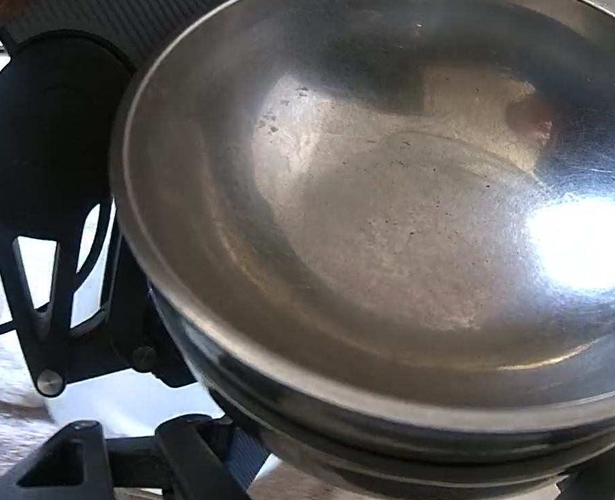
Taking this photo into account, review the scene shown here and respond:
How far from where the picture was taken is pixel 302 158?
119mm

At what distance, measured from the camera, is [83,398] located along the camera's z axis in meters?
0.30

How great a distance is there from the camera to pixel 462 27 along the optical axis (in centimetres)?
12.0

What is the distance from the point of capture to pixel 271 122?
11.6cm

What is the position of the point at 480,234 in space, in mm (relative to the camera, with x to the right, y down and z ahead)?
(40, -4, 113)

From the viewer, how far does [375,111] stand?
0.13 meters

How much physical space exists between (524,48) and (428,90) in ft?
0.09

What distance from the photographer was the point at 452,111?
0.13 m

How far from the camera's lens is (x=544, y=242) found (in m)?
0.11

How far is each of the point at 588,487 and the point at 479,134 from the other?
9.3cm

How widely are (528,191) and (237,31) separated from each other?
0.259 feet

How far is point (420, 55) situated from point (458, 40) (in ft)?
0.04

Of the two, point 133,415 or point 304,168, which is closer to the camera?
point 304,168

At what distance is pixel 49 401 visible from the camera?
298 millimetres

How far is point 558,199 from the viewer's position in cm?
11.2

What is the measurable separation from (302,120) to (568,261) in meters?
0.07

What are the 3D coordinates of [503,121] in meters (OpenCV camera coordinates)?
(0.050, -0.034, 0.124)

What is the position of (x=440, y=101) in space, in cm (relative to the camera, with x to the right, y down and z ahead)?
(3.4, -3.9, 12.7)

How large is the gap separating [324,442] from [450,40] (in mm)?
106
